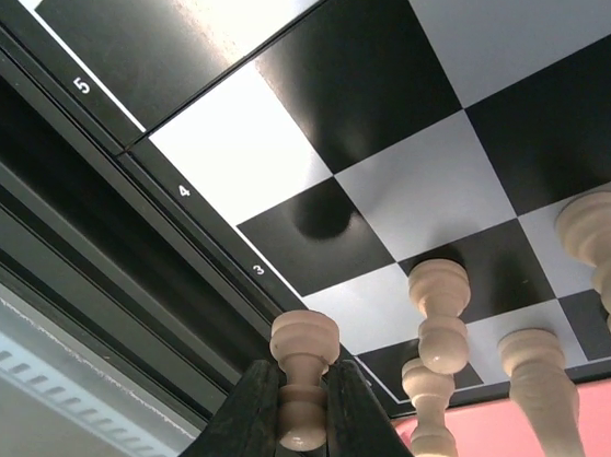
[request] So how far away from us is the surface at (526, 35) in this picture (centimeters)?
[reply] That's 7.7 centimeters.
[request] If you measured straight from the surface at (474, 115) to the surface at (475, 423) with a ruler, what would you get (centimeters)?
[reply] 15.1 centimeters
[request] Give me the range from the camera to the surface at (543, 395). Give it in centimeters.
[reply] That's 11.0 centimeters.
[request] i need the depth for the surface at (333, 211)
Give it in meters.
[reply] Approximately 0.108 meters.
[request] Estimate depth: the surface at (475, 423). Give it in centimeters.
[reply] Roughly 18.5 centimeters from the viewpoint.
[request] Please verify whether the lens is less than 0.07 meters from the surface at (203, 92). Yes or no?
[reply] No
